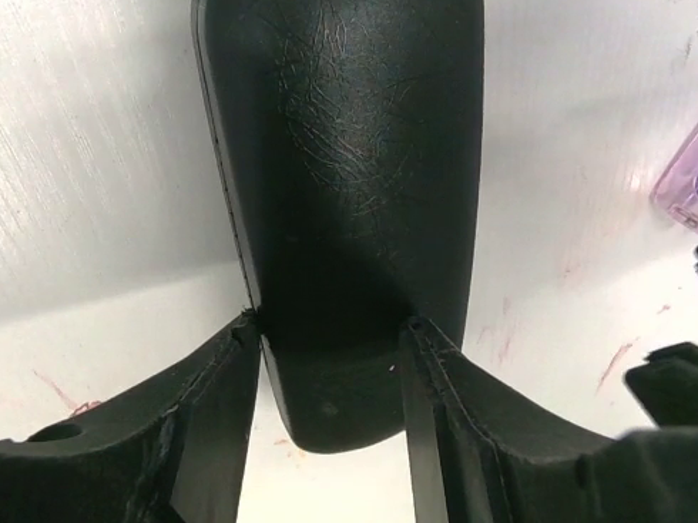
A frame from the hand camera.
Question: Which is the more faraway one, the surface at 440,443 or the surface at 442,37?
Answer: The surface at 442,37

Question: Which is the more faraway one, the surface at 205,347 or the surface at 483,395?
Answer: The surface at 205,347

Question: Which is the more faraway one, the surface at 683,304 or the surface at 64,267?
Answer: The surface at 683,304

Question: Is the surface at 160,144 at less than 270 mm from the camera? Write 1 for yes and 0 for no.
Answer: 1

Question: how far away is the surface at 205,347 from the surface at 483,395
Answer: 58 mm

